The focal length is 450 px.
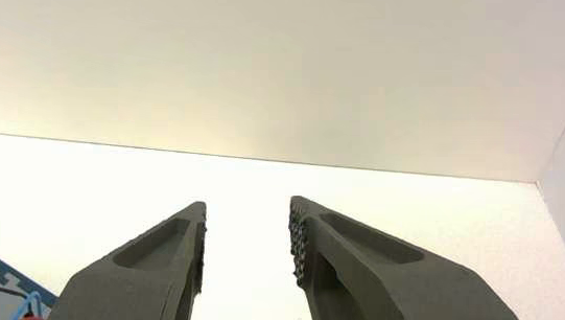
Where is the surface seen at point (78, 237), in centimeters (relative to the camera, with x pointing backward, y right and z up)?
(-48.1, -23.1, -8.9)

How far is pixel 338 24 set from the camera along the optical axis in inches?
18.35

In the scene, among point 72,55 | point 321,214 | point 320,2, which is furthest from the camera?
point 72,55

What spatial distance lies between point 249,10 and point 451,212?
32.9 cm

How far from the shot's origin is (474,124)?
542 mm

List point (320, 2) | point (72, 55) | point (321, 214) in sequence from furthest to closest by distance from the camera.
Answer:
1. point (72, 55)
2. point (320, 2)
3. point (321, 214)

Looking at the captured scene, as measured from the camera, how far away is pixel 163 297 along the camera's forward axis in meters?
0.076

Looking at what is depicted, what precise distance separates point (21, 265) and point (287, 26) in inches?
15.16

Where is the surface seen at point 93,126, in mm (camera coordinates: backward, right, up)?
(-575, -258, 46)

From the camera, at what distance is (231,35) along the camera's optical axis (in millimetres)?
476

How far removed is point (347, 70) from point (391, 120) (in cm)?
8.7

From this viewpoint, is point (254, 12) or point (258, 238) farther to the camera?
point (258, 238)

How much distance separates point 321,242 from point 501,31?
17.16 inches

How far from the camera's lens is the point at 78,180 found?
1.773 feet

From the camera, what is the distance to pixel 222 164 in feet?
1.910

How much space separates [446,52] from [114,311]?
1.567 ft

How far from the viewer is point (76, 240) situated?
0.479 meters

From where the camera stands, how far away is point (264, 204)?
0.540 metres

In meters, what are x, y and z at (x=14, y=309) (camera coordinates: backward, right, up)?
(-0.334, -0.215, -0.121)

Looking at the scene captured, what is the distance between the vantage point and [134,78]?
1.707 ft

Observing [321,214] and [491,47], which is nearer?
[321,214]

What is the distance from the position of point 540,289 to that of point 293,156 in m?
0.293
